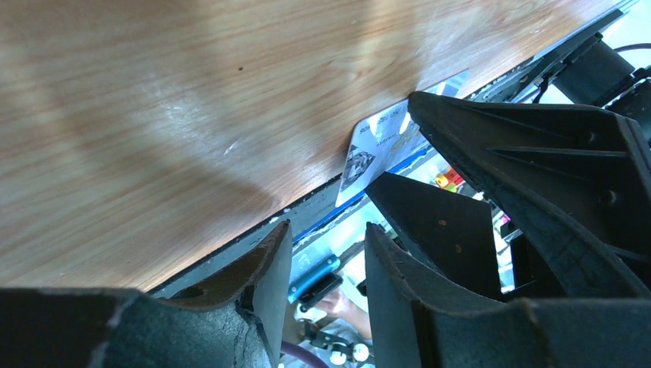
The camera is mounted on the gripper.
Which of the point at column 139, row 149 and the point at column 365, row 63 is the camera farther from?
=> the point at column 365, row 63
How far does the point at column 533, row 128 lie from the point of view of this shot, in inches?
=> about 5.4 inches
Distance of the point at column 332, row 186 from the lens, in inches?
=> about 7.3 inches
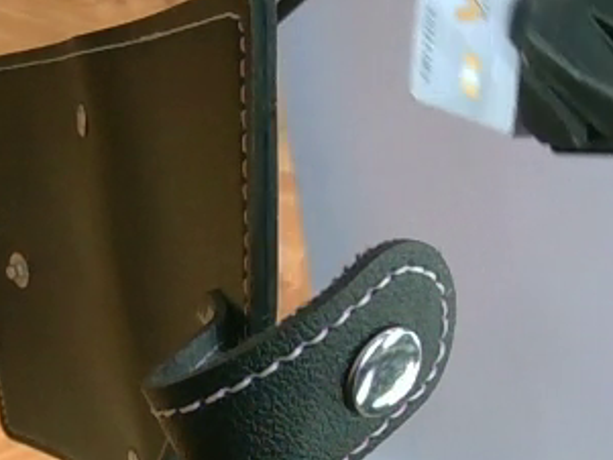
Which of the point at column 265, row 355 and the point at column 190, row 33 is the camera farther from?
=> the point at column 190, row 33
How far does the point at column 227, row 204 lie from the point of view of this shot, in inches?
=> about 4.7 inches
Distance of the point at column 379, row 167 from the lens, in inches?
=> about 33.8 inches
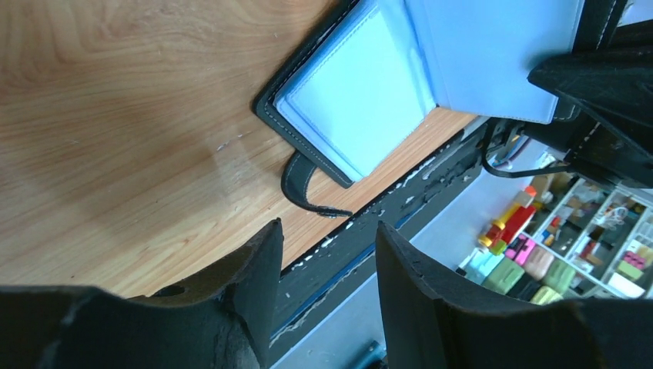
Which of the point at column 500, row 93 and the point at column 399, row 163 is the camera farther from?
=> the point at column 399, row 163
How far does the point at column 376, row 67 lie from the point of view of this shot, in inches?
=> about 6.1 inches
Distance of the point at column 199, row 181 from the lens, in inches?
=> about 5.5 inches
